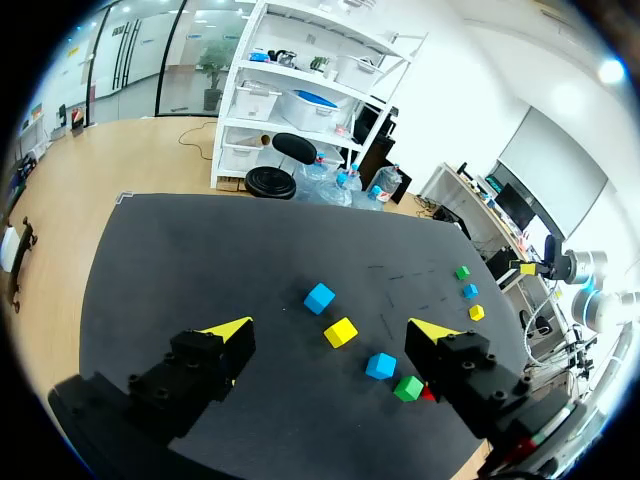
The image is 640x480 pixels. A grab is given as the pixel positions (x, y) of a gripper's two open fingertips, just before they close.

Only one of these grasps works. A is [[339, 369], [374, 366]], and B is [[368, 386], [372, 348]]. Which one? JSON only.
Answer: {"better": "B", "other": "finger_hits_object"}

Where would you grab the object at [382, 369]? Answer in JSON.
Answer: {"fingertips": [[370, 385], [384, 351]]}

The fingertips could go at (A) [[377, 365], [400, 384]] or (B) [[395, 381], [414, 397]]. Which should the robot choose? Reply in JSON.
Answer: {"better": "B", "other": "finger_hits_object"}

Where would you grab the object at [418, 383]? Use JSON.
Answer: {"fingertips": [[390, 405], [416, 375]]}

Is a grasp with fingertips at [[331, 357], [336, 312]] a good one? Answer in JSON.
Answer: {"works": true}

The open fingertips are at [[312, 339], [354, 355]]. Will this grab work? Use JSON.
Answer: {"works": false, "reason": "slips"}

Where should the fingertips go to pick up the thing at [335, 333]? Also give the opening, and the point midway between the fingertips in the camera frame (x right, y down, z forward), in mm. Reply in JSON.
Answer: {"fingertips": [[328, 323], [346, 347]], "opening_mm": 46, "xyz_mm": [11, 131, 283]}

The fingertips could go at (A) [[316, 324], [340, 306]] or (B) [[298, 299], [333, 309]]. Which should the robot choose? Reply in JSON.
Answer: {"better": "B", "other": "slips"}

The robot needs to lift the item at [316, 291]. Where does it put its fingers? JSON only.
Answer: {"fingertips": [[303, 291], [329, 313]]}

